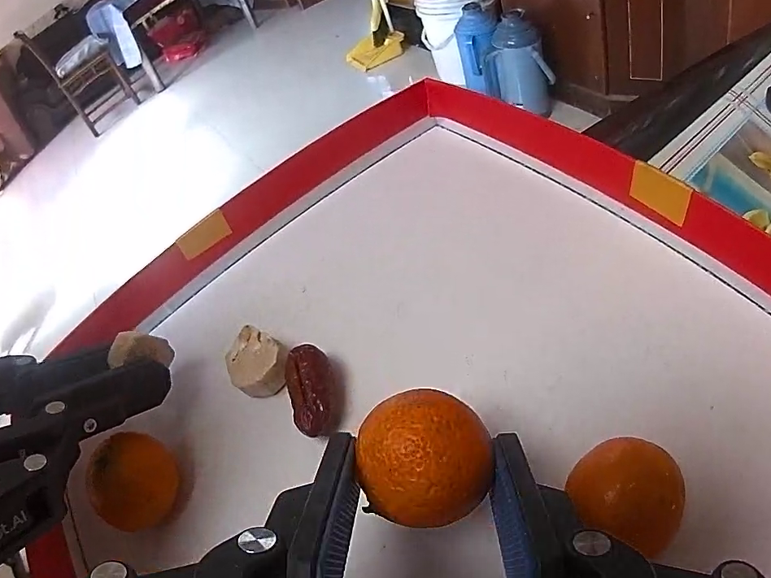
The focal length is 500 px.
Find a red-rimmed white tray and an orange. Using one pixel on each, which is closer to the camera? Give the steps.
Red-rimmed white tray: at (451, 240), depth ≈ 19.7 cm
Orange: at (424, 456), depth ≈ 10.3 cm
Comparison: 10.3 < 19.7
Closer: orange
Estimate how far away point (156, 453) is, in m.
0.146
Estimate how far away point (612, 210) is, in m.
0.184
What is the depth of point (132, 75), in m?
2.774
